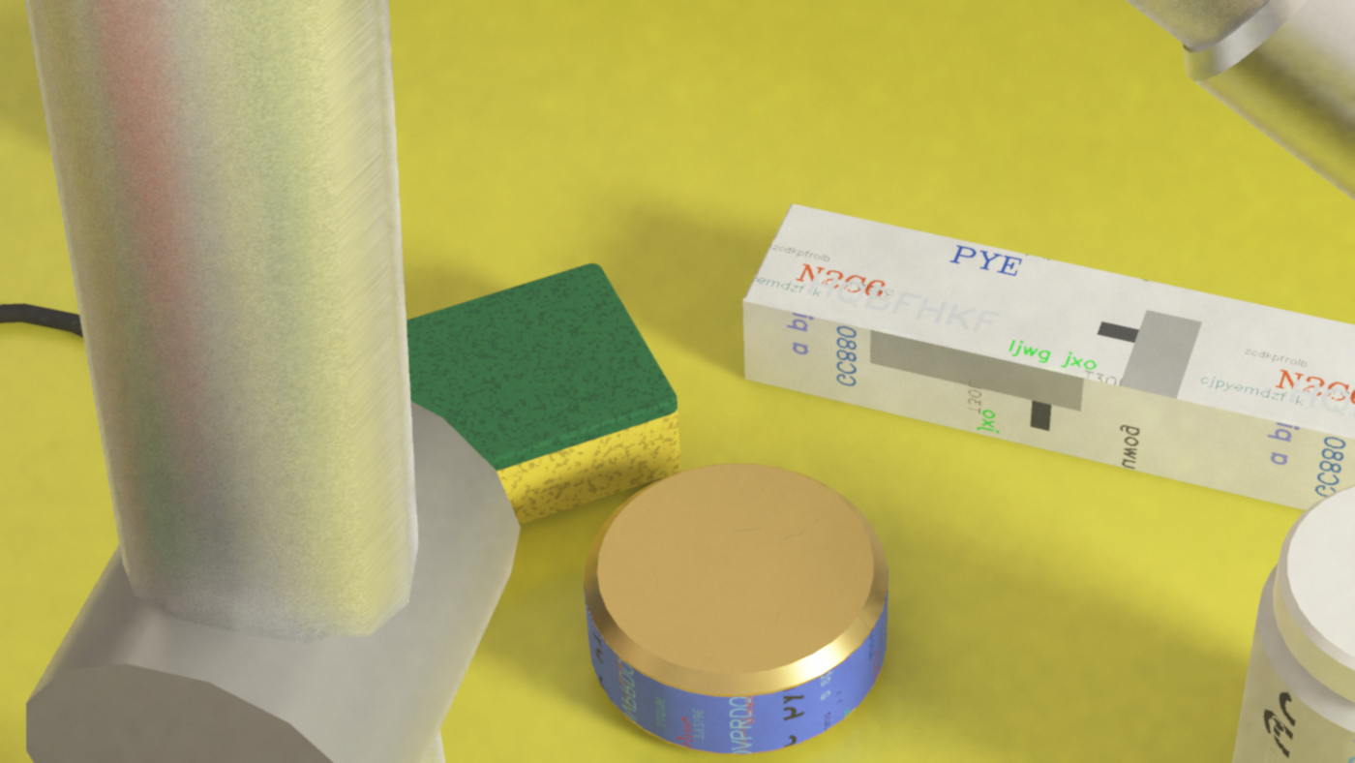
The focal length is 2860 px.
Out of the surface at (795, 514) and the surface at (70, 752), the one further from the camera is the surface at (795, 514).
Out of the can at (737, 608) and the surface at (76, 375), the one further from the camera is the surface at (76, 375).
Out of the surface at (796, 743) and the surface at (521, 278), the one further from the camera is the surface at (521, 278).
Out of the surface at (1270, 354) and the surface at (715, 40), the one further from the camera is the surface at (715, 40).
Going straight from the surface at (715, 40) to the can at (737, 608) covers 29.4 cm.
